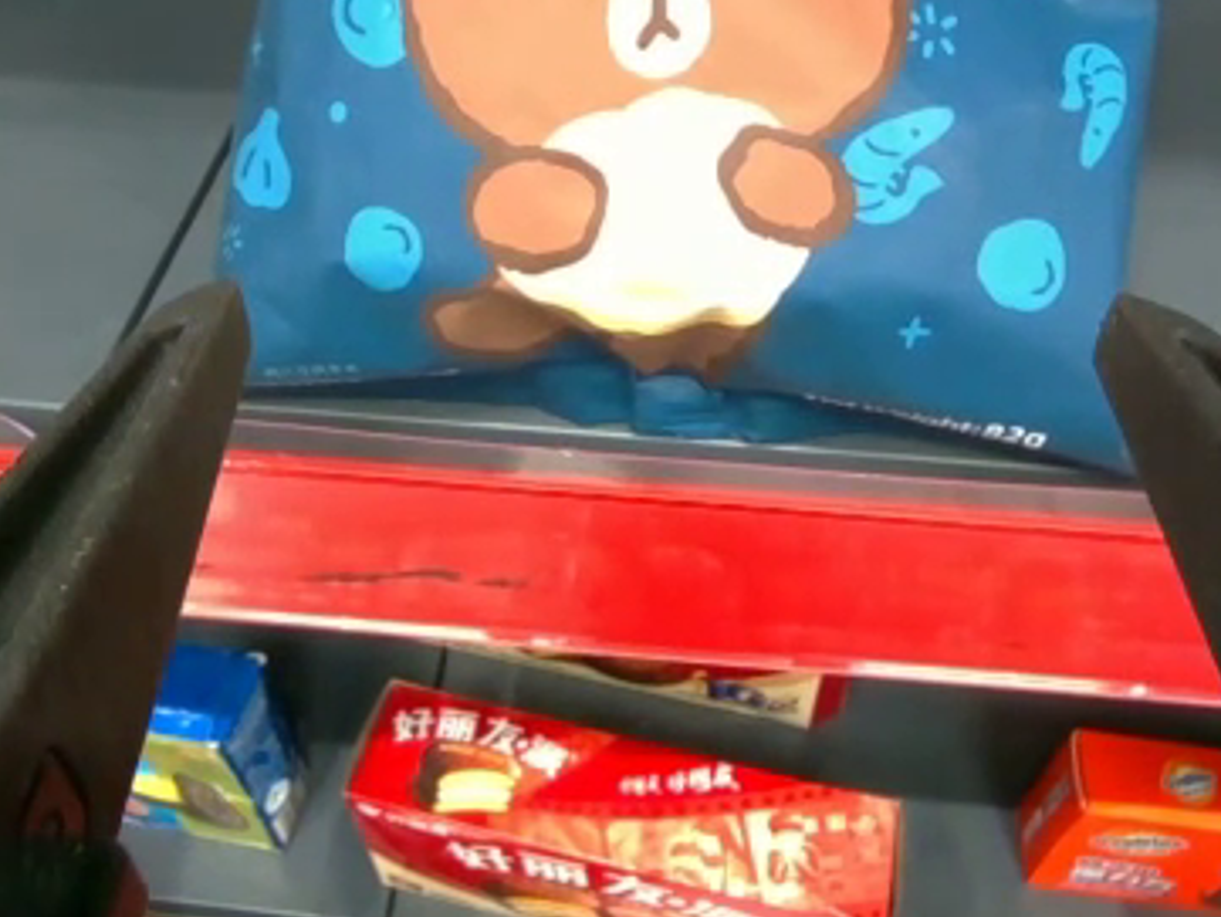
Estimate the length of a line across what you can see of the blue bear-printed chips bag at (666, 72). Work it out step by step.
Real span ~ 16.3 cm
Opposite edges: (260, 43), (1140, 107)
Span in pixels = sqrt((1140 - 260)**2 + (107 - 43)**2) = 882 px
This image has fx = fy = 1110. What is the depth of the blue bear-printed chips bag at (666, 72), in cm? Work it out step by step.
Depth = focal length * real span / span in pixels = 1110 * 16.3 / 882 = 20.5 cm
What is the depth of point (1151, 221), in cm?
28.4
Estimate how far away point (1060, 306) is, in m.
0.20
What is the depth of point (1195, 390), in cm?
10.0
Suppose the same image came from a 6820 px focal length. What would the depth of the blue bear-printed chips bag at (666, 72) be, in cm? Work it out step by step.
Depth = focal length * real span / span in pixels = 6820 * 16.3 / 882 = 126.0 cm
